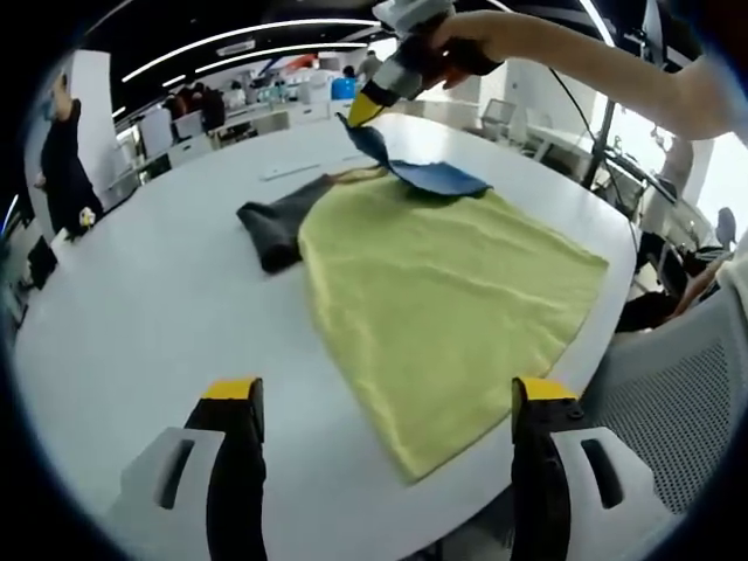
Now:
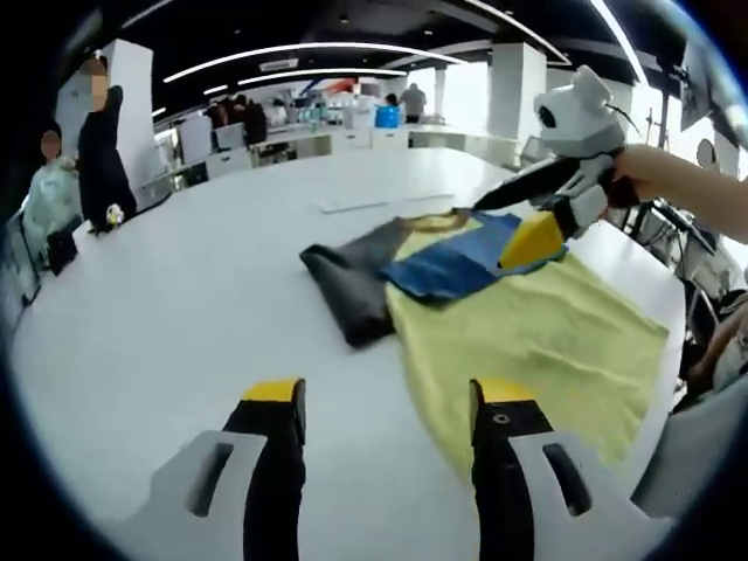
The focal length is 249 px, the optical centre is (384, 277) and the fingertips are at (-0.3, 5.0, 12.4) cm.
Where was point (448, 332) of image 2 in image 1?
[349, 258]
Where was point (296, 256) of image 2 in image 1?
[234, 214]
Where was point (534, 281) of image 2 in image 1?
[444, 213]
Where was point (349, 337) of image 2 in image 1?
[265, 267]
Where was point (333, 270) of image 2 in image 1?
[261, 220]
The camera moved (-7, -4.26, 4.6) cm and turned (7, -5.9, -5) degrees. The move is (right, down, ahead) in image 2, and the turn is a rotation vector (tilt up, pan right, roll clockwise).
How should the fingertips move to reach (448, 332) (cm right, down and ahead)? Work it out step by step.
In image 1: (349, 258)
Lens distortion: small
Without the rotation = (349, 258) rotated by (-7, 5.9, 5) degrees = (375, 287)
Parallax in x = 375 - 448 = -73 px
Pixels from centre = 375 - 384 = -9 px
Depth = (focal length * move right - pixels from centre * move ahead) / parallax = (249 * (-7) - (-9) * 4.6) / (-73) = (-1743 - (-41.4)) / (-73) = -1701.6 / (-73) = 23.3 cm
Right of the camera: about 6.2 cm
Down from the camera: about 5.4 cm
Offset = (right, down, depth) - fingertips = (6.2, 5.4, 23.3) - (-0.3, 5.0, 12.4) = (6.5, 0.4, 10.9) cm
If I closed now, would that point be between the fingertips? no
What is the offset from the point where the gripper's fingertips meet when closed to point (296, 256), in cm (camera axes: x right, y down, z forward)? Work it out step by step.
In image 1: (234, 214)
Lens distortion: too large to triangulate
Depth: about 32.6 cm
Right of the camera: about -12.2 cm
Down from the camera: about -2.9 cm
Offset = (right, down, depth) - fingertips = (-12.2, -2.9, 32.6) - (-0.3, 5.0, 12.4) = (-11.9, -7.9, 20.2) cm
If I closed now, would that point be between the fingertips? no
